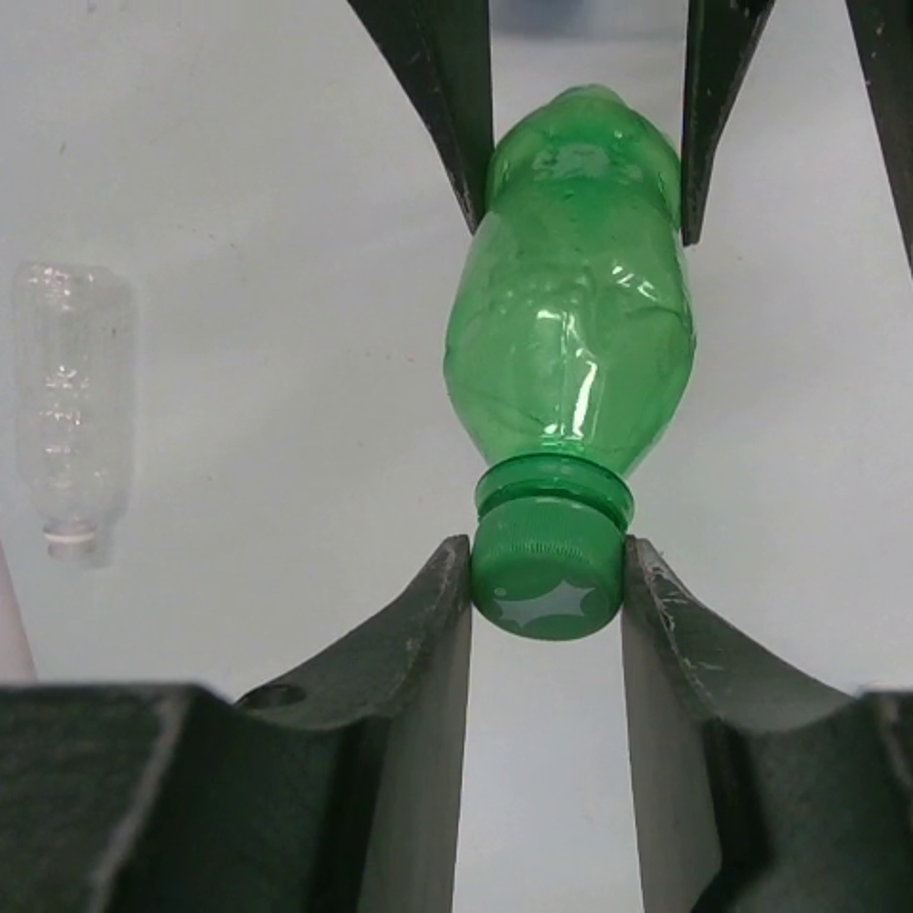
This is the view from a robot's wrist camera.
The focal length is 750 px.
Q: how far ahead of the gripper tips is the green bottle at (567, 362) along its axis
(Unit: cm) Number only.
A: 3.5
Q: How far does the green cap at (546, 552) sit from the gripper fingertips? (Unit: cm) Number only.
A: 1.4
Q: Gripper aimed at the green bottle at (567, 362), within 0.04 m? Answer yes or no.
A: Yes.
